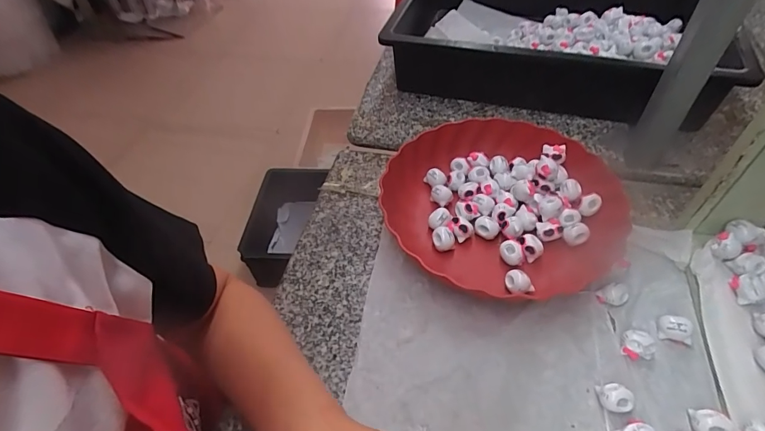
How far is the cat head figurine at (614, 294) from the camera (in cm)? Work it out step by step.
Edge pixels: (595, 294), (629, 294)
True size ≈ 3.2 cm
Size in the image = 629 − 595 = 34 px
Focal length ≈ 410 px
Distance = focal length × true size ÷ size in the image = 410 × 3.2 ÷ 34 = 38.6 cm
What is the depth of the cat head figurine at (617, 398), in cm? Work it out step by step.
Edge pixels: (598, 398), (634, 398)
True size ≈ 2.9 cm
Size in the image = 634 − 598 = 36 px
Distance = focal length × true size ÷ size in the image = 410 × 2.9 ÷ 36 = 33.0 cm
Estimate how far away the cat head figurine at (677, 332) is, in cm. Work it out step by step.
Edge pixels: (657, 328), (693, 328)
True size ≈ 3.2 cm
Size in the image = 693 − 657 = 36 px
Distance = focal length × true size ÷ size in the image = 410 × 3.2 ÷ 36 = 36.4 cm
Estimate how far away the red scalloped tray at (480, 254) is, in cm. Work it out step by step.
Edge pixels: (380, 208), (629, 208)
True size ≈ 27.5 cm
Size in the image = 629 − 380 = 249 px
Distance = focal length × true size ÷ size in the image = 410 × 27.5 ÷ 249 = 45.3 cm
